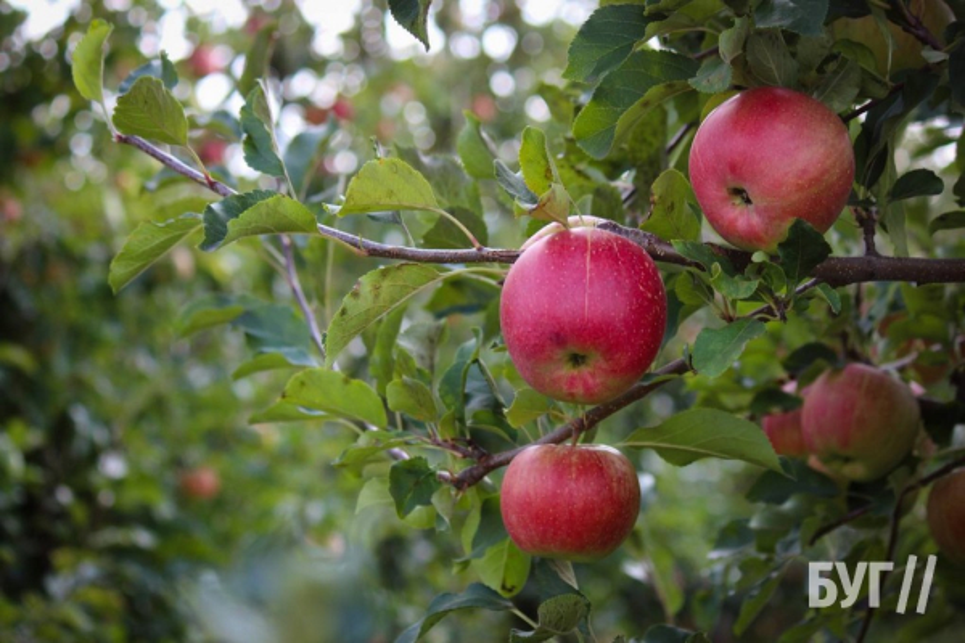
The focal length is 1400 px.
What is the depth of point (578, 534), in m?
0.654
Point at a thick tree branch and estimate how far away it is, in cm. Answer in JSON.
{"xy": [568, 426], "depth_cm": 68.8}
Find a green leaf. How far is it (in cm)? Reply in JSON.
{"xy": [706, 439], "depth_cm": 66.1}
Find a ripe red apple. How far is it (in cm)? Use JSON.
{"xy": [583, 314], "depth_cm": 58.8}
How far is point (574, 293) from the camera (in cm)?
58.8
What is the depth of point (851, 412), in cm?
77.5
